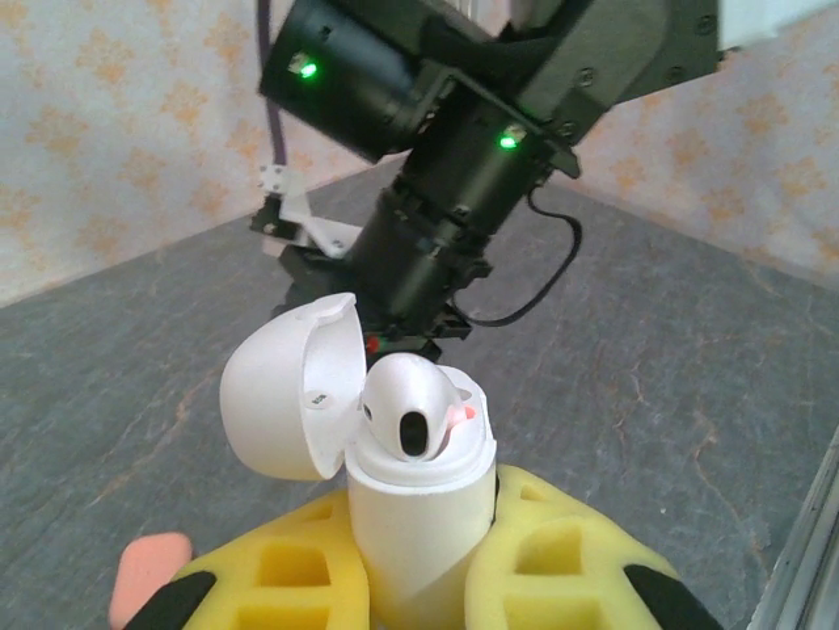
Looking at this photo's reflection in a mirror, which side of the picture is the lid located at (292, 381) on, right or left?
right

If the lid were pushed to the right in the image, would it end up nearer the photo's centre?
yes

